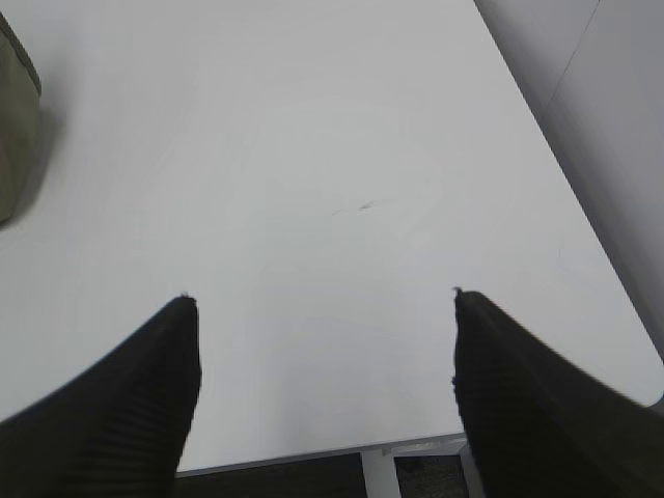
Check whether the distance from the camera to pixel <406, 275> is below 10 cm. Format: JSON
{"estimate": false}
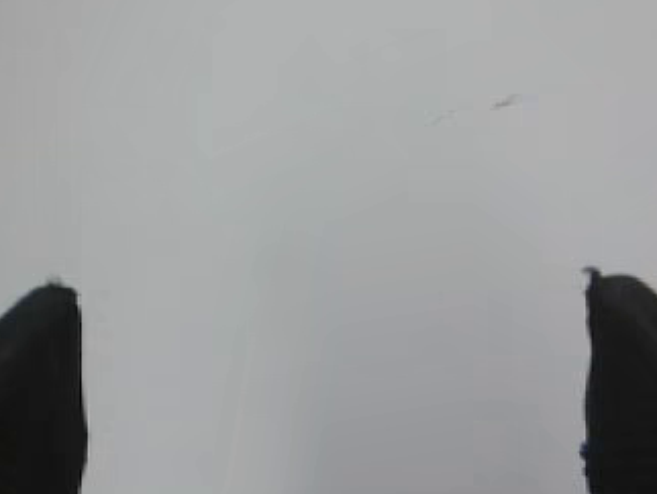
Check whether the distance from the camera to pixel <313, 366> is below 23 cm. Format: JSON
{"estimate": false}
